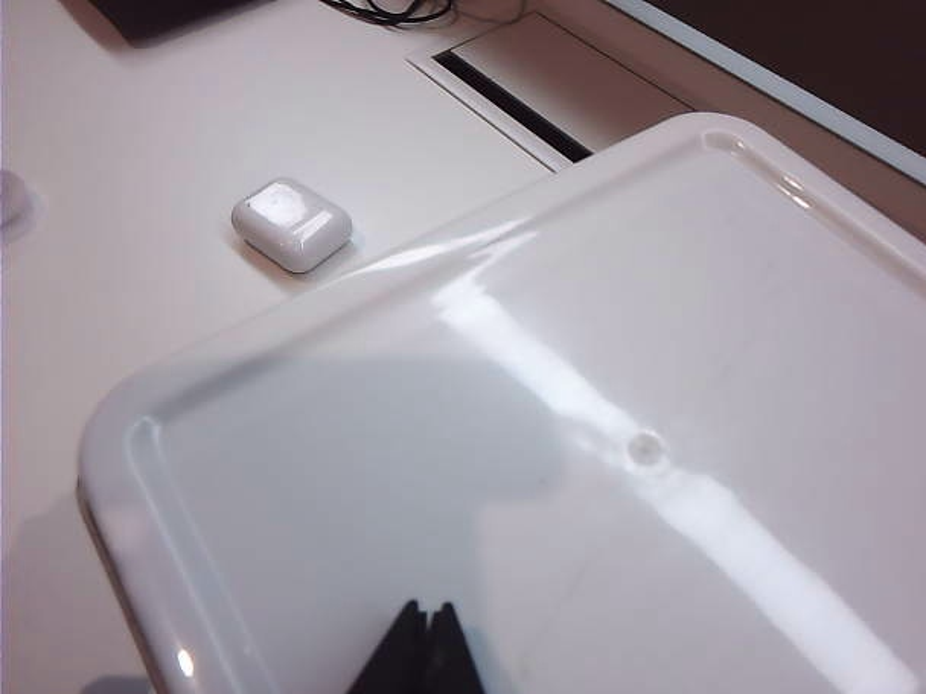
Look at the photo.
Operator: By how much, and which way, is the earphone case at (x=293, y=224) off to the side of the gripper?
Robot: In the left-right direction, the earphone case at (x=293, y=224) is displaced from the claw by 9.8 cm left.
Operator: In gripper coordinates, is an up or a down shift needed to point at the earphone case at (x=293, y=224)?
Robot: For pointing at the earphone case at (x=293, y=224), the required vertical shift in gripper coordinates is down.
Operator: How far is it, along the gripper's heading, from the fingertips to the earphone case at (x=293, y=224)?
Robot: Along the gripper's pointing direction, the earphone case at (x=293, y=224) lies ahead of the fingertips by 26.8 cm.
